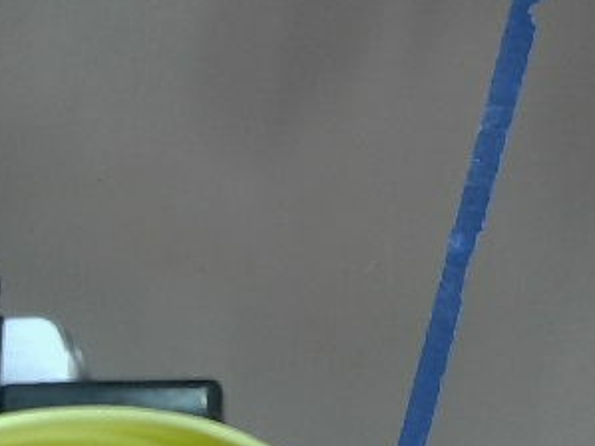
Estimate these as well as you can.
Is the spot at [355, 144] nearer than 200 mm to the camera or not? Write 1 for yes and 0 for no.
0
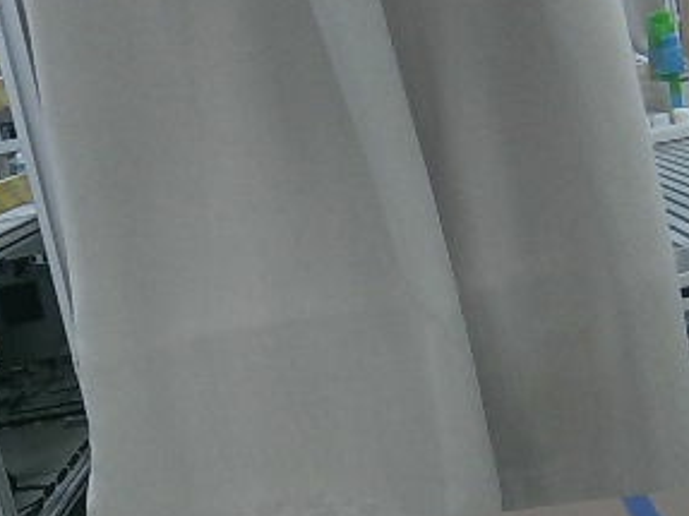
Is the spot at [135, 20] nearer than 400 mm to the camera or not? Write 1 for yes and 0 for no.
0
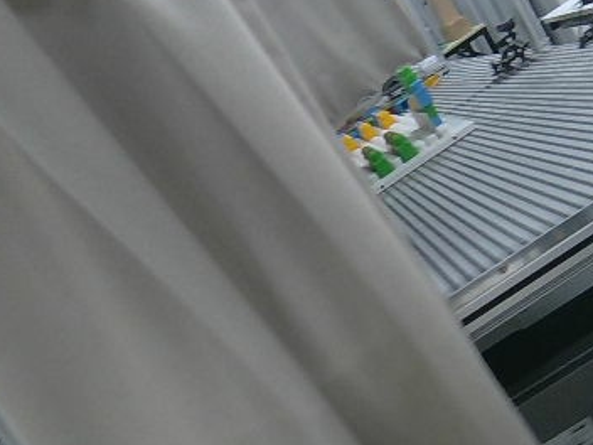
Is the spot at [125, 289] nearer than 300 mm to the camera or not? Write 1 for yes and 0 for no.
0
